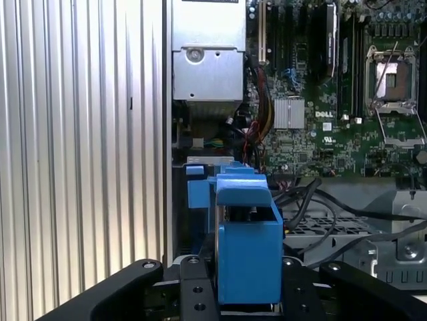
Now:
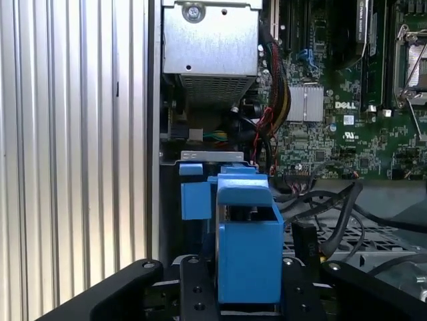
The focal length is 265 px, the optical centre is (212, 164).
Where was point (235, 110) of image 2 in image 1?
[230, 121]
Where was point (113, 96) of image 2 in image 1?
[128, 109]
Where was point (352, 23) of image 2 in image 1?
[324, 49]
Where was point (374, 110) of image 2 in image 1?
[347, 118]
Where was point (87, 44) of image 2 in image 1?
[106, 66]
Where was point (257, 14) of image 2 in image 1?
[242, 54]
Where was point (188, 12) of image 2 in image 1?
[191, 54]
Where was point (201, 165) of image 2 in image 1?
[202, 167]
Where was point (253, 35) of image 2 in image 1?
[239, 70]
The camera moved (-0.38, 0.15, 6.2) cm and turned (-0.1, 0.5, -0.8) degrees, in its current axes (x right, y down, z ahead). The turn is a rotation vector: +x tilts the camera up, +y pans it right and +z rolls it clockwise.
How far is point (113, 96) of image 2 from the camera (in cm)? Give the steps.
In image 1: (128, 109)
Lens distortion: small
Without the rotation = (128, 109) rotated by (0.1, -0.5, 0.8) degrees = (126, 107)
Shift in x = 126 - 113 = 13 px
Pixels from centre = 126 - 212 = -86 px
Depth = (focal length * move right - pixels from centre * move ahead) / shift = (265 * (-0.38) - (-86) * 6.2) / 13 = (-100.7 - (-533.2)) / 13 = 432.5 / 13 = 33.3 cm
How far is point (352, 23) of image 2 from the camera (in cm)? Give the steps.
In image 1: (324, 49)
Lens distortion: small
Without the rotation = (324, 49) rotated by (0.1, -0.5, 0.8) degrees = (323, 50)
Shift in x = 323 - 352 = -29 px
Pixels from centre = 323 - 212 = 111 px
Depth = (focal length * move right - pixels from centre * move ahead) / shift = (265 * (-0.38) - 111 * 6.2) / (-29) = (-100.7 - 688.2) / (-29) = -788.9 / (-29) = 27.2 cm
